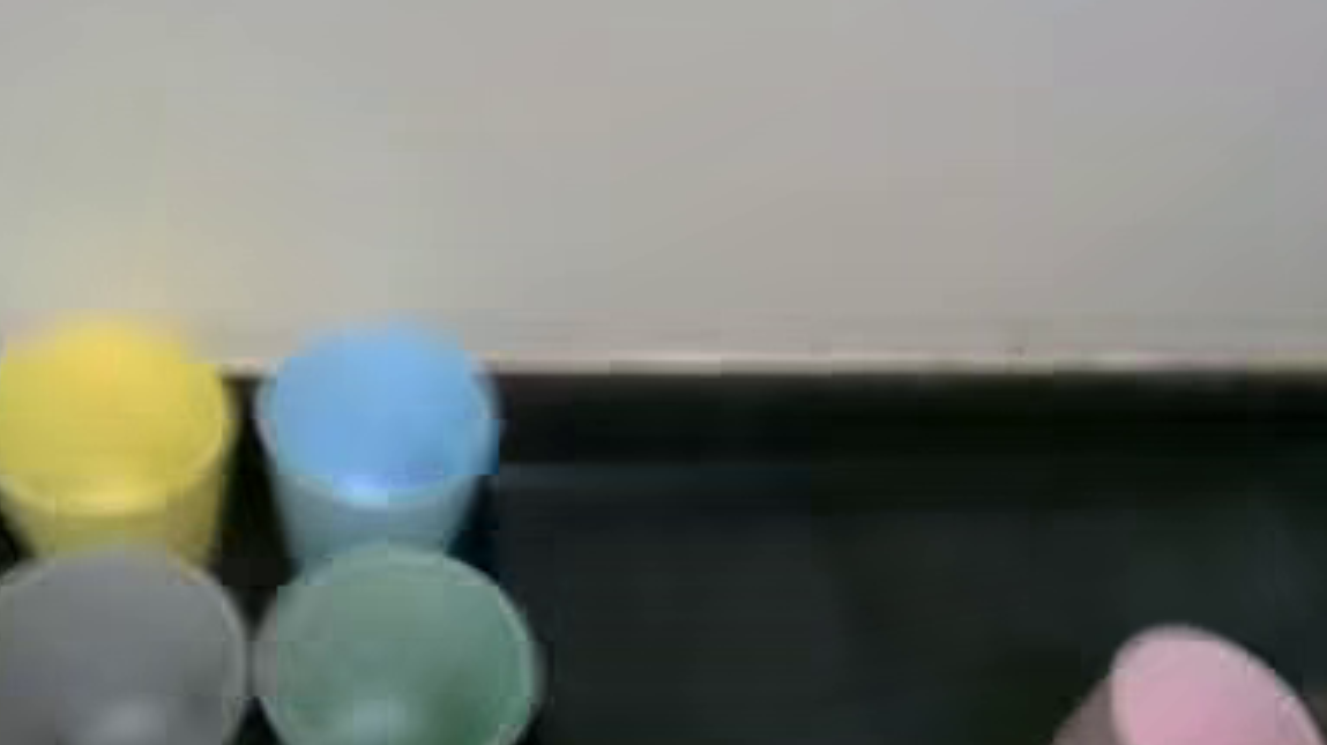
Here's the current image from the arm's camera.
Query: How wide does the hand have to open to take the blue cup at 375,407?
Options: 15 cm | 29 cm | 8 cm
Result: 8 cm
